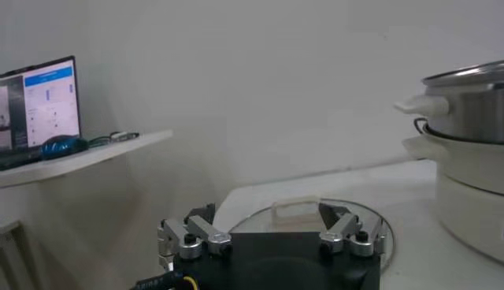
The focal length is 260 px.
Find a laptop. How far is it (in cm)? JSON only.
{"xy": [39, 94], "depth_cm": 73.5}
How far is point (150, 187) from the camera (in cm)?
85.8
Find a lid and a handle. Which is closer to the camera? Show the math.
Lid: pixel (487, 72), depth: about 25.1 cm
Handle: pixel (431, 105), depth: about 30.9 cm
Comparison: 25.1 < 30.9
Closer: lid
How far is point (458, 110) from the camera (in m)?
0.286
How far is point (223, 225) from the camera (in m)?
0.554
